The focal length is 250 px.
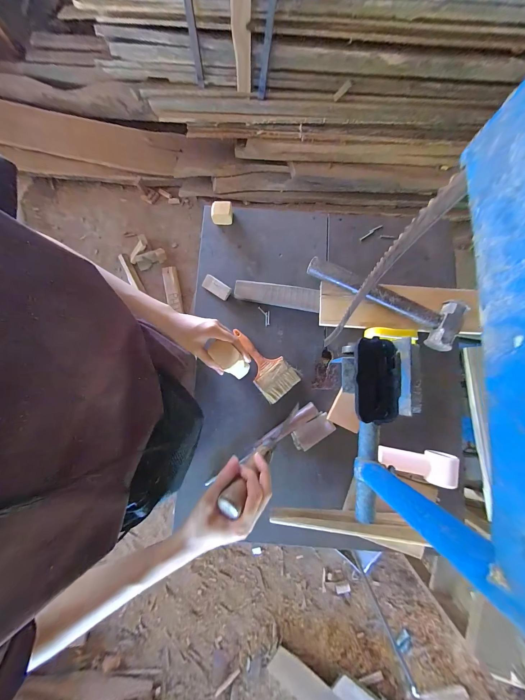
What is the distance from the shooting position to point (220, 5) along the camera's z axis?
0.982 m

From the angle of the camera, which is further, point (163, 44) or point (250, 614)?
point (250, 614)

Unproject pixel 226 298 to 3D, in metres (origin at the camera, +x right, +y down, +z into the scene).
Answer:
(-0.089, -0.127, 0.612)

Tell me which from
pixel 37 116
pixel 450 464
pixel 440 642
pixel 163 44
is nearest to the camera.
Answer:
pixel 450 464

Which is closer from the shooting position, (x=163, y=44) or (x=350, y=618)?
(x=163, y=44)

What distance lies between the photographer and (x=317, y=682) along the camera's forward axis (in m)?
1.186

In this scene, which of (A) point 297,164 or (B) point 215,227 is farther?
(A) point 297,164

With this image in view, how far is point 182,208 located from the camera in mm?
1441

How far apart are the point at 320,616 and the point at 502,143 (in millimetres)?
1838

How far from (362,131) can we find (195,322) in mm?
1302

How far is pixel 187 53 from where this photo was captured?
3.559 ft

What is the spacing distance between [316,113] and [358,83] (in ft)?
0.604

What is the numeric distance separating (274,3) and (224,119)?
0.394 m

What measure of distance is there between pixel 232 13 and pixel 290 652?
280.7cm

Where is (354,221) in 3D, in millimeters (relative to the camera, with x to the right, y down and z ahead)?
(232, -326, 634)

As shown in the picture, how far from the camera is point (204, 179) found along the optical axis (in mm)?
1328

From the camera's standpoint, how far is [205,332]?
425 millimetres

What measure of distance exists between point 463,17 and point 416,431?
4.793 feet

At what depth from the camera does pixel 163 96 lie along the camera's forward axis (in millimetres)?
1139

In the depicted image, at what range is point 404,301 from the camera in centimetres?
55.3

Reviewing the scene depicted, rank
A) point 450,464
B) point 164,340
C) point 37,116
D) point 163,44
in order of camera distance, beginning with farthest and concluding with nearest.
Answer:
point 37,116 > point 163,44 > point 450,464 > point 164,340

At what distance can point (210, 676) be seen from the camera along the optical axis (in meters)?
1.207

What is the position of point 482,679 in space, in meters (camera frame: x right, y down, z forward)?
(1.023, 1.533, 1.165)
